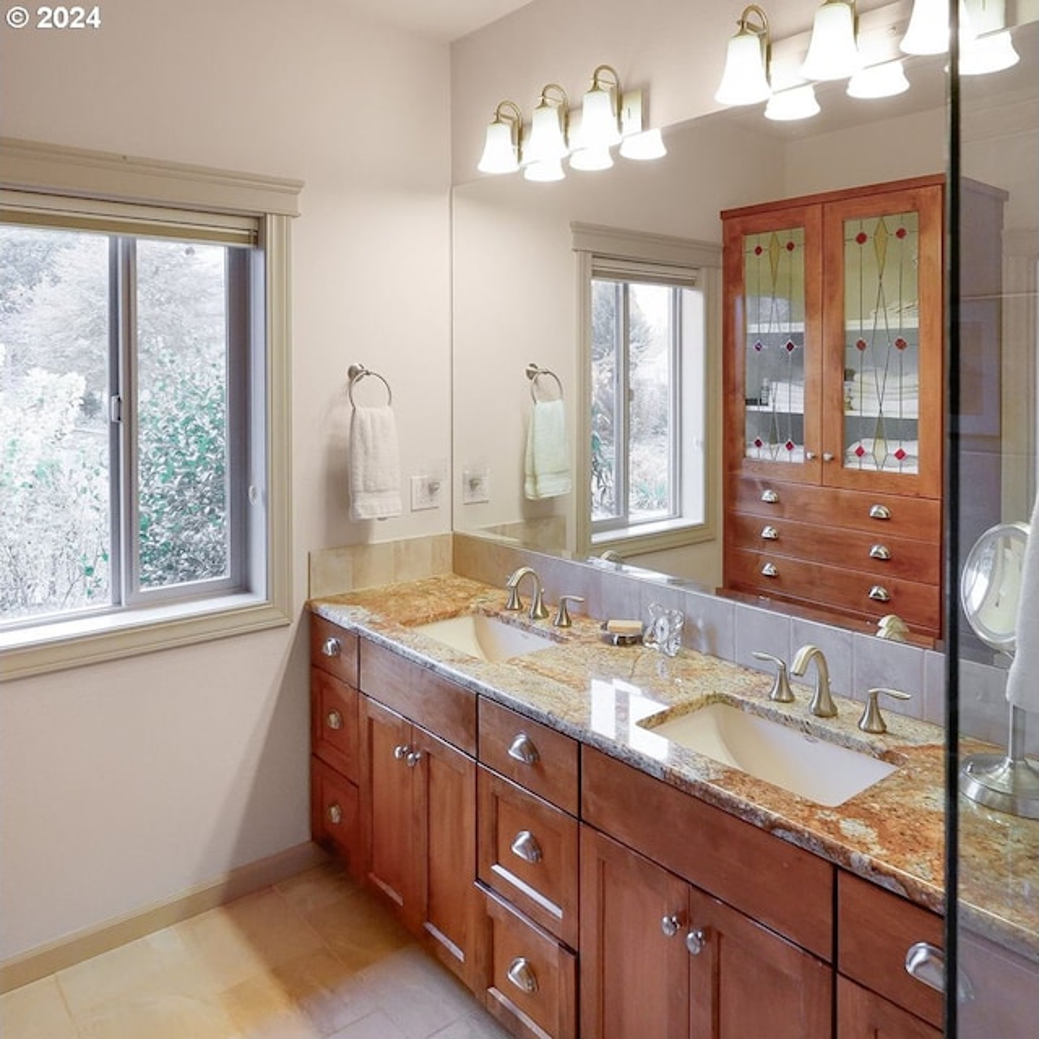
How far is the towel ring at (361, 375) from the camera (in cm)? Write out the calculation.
Endpoints: (347, 388), (391, 388)
Actual size ≈ 13.3 cm
Size in the image = 391 − 347 = 44 px
Focal length ≈ 870 px
Distance = focal length × actual size ÷ size in the image = 870 × 13.3 ÷ 44 = 263.0 cm
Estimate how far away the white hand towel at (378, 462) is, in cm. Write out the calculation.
Endpoints: (373, 406), (376, 520)
Actual size ≈ 33.4 cm
Size in the image = √((376 − 373)² + (520 − 406)²) = 114 px
Distance = focal length × actual size ÷ size in the image = 870 × 33.4 ÷ 114 = 254.9 cm
